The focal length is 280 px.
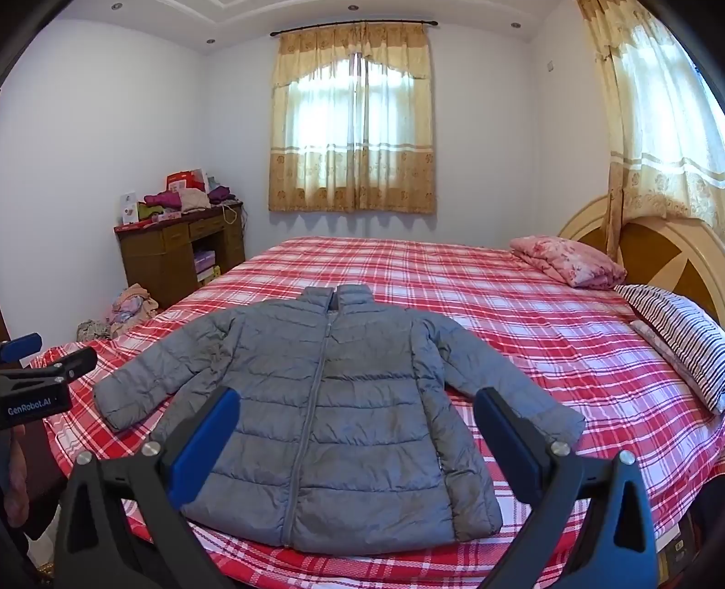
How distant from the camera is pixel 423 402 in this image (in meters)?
0.376

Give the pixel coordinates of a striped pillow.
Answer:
(683, 336)

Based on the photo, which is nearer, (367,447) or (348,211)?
(367,447)

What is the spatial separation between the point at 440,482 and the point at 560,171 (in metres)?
2.312

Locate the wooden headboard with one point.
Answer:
(660, 254)

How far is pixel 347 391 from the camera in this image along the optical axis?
0.406 m

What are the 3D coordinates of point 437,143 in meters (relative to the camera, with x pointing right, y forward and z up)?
(0.636, 2.100, 1.291)

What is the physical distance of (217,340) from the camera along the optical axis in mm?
539

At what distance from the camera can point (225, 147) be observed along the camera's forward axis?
2.317m

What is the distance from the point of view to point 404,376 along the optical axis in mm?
425

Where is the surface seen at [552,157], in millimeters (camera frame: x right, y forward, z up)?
(1536, 1697, 1131)

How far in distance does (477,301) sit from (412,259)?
0.495 m

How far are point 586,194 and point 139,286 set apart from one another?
3191mm

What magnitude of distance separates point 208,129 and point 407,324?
299.0 centimetres

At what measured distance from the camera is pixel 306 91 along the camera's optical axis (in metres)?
2.023

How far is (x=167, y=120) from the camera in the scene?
1.765 metres

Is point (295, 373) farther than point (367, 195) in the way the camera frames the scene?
No

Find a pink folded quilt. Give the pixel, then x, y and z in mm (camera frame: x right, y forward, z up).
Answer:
(568, 260), at (932, 1021, 164)

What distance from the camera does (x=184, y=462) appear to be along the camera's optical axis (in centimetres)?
6.0
